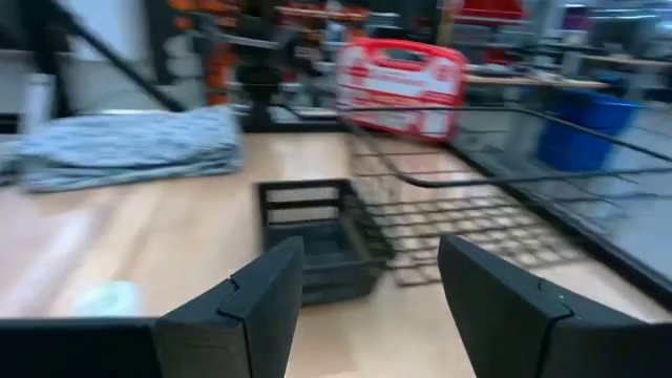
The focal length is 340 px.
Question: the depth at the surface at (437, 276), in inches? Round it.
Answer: 14 in

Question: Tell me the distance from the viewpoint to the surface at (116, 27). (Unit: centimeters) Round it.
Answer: 368 cm

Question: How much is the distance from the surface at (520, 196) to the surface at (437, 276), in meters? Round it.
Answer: 0.24 m

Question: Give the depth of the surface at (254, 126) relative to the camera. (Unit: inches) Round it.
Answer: 28 in

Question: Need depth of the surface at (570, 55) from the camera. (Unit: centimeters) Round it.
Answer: 372 cm

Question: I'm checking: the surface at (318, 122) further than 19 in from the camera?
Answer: Yes

